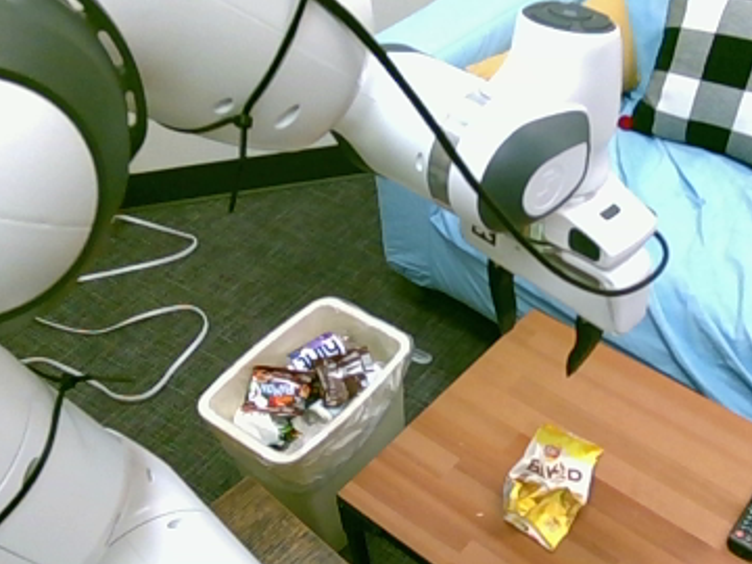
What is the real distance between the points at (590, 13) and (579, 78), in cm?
4.9
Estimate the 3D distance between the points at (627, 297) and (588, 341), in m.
0.099
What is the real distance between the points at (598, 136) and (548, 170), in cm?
8.2
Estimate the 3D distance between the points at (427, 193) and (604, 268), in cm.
16.3
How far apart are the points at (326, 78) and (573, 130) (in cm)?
24.5
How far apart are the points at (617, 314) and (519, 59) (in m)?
0.230
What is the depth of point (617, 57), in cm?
58.6
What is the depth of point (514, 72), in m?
0.557
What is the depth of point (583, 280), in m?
0.701
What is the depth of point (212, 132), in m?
0.369
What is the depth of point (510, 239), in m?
0.745
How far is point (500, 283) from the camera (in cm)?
80.6
